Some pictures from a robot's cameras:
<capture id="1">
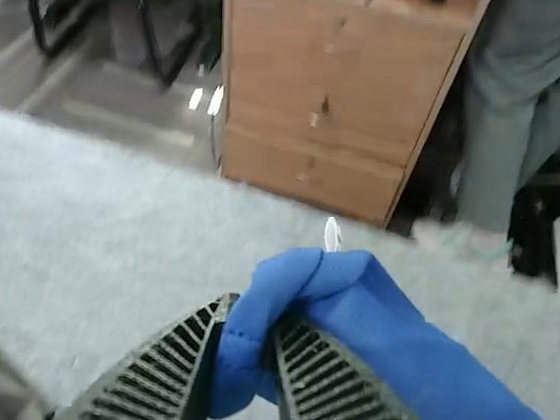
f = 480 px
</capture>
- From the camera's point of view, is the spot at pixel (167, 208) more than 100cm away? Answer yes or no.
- No.
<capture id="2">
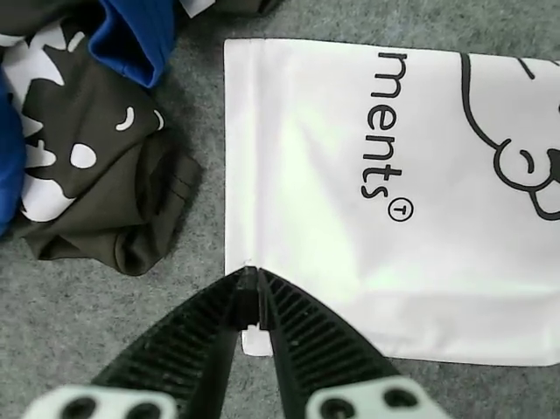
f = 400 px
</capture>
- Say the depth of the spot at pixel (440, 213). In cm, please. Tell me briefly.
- About 18.4cm.
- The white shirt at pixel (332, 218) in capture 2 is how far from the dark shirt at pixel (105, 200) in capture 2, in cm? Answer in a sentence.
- I get 10.1cm.
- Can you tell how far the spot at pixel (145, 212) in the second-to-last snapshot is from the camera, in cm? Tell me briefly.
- Estimated at 46.0cm.
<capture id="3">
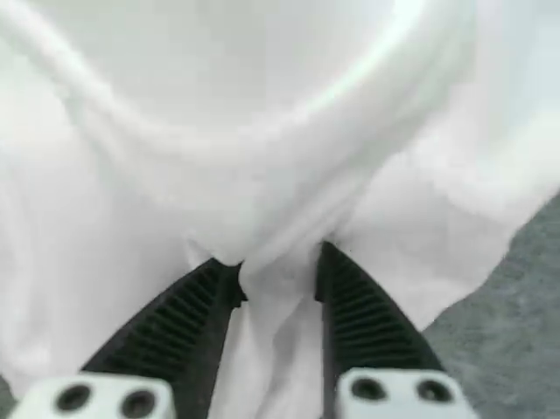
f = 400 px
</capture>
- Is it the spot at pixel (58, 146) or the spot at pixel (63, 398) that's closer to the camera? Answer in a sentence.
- The nearer one is the spot at pixel (63, 398).
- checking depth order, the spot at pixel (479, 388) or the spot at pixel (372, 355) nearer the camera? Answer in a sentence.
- The spot at pixel (372, 355) is closest.
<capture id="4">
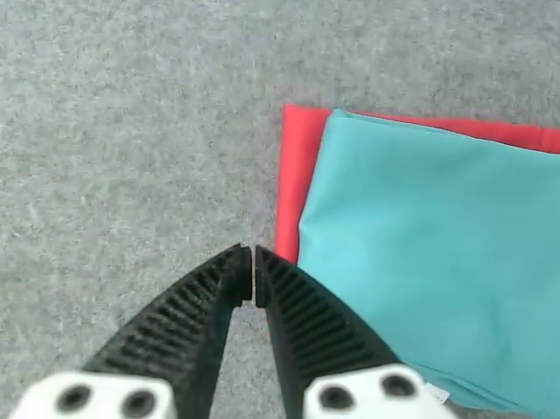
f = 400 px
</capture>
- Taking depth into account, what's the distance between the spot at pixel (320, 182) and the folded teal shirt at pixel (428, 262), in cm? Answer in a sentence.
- It's about 7.2cm.
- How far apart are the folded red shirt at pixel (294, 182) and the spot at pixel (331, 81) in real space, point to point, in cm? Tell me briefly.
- Estimated: 7.1cm.
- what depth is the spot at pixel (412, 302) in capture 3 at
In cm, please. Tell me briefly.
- Roughly 13.0cm from the viewpoint.
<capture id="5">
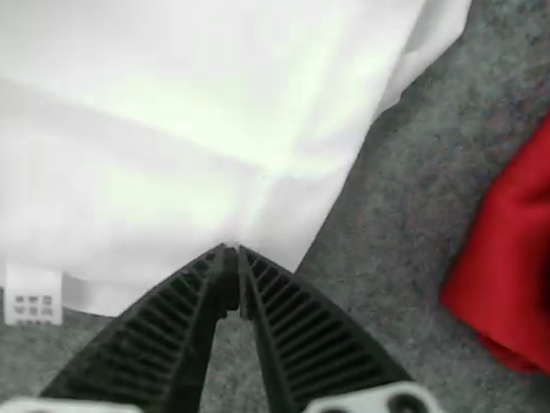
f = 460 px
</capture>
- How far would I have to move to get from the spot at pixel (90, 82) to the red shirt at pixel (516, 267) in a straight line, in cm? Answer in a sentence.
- I'd say 12.8cm.
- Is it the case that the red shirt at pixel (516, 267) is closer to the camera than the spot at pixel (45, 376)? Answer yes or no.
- Yes.
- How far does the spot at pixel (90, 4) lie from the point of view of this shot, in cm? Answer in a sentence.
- The depth is 12.1cm.
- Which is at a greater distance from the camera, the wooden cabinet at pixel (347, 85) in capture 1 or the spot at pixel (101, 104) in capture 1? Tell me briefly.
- the spot at pixel (101, 104) in capture 1
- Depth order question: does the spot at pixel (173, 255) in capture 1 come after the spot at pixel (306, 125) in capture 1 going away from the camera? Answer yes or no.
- No.
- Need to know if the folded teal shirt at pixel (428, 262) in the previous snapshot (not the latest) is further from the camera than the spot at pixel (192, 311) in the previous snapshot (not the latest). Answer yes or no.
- Yes.
